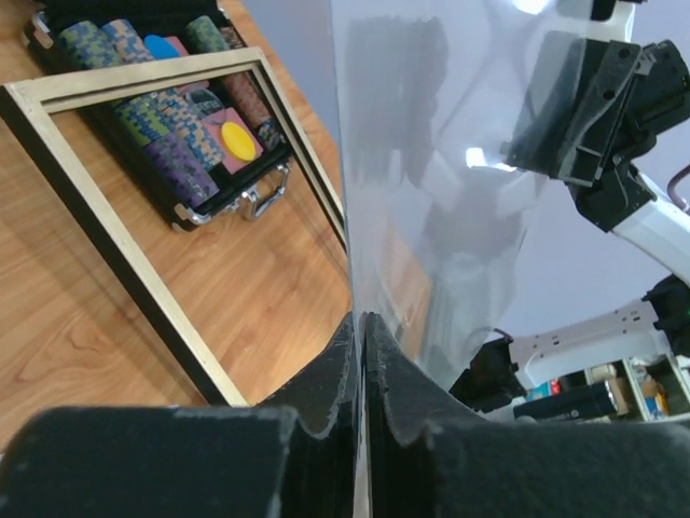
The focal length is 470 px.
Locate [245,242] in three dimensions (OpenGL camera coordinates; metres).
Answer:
(-0.110, 0.019, -0.525)

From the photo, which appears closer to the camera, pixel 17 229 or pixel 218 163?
pixel 17 229

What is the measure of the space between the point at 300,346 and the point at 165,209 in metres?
0.21

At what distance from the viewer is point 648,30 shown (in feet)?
2.12

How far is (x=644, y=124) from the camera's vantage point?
0.40m

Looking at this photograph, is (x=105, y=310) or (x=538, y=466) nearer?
(x=538, y=466)

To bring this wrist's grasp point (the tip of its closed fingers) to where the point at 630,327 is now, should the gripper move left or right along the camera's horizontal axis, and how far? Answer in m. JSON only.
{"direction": "right", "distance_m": 0.358}

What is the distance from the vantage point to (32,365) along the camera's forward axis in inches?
11.99

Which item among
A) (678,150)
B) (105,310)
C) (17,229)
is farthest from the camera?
(678,150)

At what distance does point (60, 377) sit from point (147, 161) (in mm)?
192

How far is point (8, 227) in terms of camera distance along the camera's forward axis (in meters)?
0.33

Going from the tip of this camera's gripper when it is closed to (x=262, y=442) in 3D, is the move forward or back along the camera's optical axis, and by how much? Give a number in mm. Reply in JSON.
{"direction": "back", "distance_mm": 117}

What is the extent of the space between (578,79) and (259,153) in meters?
0.37

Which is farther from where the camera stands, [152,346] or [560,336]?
[560,336]

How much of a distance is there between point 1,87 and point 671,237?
58.3cm

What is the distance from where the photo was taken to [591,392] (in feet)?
2.91

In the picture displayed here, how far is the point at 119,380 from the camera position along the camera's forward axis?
0.34 meters

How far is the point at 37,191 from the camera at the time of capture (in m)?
0.35

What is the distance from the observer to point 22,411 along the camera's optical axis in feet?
0.95

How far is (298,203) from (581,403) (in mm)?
685

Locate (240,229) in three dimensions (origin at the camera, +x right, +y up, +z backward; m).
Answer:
(-0.116, 0.033, -0.527)

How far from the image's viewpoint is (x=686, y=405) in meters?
3.48

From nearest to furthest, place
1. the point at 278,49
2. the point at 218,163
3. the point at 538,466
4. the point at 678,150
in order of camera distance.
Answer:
the point at 538,466 < the point at 218,163 < the point at 678,150 < the point at 278,49

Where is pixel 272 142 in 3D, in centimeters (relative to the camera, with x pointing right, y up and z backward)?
(-9.2, 14.8, -59.9)

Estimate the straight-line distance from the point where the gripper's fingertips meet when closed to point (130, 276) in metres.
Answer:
0.24

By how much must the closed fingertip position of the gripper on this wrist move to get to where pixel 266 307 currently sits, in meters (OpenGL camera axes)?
(-0.090, -0.033, -0.359)

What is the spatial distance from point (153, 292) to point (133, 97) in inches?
7.19
